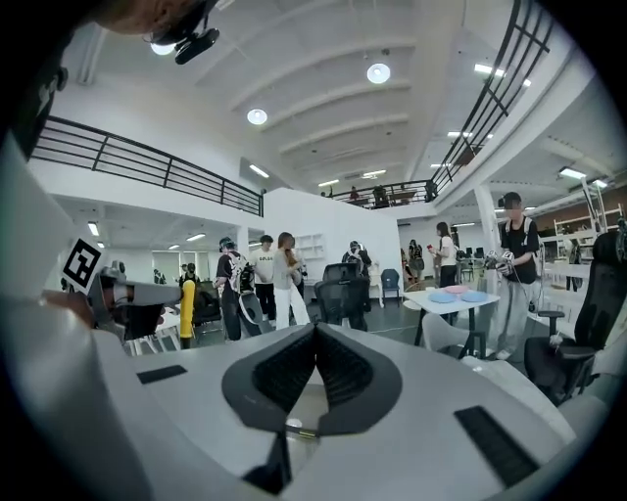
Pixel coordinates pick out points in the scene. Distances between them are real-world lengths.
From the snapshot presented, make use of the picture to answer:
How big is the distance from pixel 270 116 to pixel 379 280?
629.4cm

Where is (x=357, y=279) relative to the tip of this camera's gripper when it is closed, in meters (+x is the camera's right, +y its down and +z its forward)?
(0.390, 0.214, 1.238)

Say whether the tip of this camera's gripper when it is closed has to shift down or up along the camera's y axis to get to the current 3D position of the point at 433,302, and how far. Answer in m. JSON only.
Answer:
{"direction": "down", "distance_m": 0.387}

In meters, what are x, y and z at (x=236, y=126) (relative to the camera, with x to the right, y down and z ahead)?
(-2.740, -4.293, 3.829)

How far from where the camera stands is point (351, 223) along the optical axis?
145.49 inches

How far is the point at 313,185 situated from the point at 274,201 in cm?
398.6

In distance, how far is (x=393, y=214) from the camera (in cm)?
460.7

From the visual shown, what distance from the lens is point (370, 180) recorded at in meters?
6.965

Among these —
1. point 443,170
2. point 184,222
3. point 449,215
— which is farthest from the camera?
point 449,215

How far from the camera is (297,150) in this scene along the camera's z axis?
5.725m

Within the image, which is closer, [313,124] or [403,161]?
[313,124]

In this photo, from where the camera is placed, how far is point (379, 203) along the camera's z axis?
5.056 m

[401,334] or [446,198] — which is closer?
[401,334]

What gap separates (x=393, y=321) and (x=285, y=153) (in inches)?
282.90

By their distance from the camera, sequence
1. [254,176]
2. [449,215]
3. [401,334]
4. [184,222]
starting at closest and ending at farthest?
[401,334] → [184,222] → [449,215] → [254,176]

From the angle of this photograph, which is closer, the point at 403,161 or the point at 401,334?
the point at 401,334

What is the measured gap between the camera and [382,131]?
4649 millimetres

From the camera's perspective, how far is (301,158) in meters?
6.164

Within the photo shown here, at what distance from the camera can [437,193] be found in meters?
4.336

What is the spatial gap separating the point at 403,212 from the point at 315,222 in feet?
10.023

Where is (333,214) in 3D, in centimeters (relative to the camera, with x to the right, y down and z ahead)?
(46.1, -96.0, 382.7)

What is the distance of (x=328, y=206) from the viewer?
12.712ft

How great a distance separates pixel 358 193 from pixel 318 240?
3045 mm

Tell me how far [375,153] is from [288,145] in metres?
3.919

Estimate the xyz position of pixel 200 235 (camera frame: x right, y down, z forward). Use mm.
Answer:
(-3733, -507, 4045)

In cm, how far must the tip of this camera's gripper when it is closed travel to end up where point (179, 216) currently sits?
414.8

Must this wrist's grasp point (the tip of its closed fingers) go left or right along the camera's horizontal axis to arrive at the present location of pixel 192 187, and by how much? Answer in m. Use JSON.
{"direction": "left", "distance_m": 3.002}
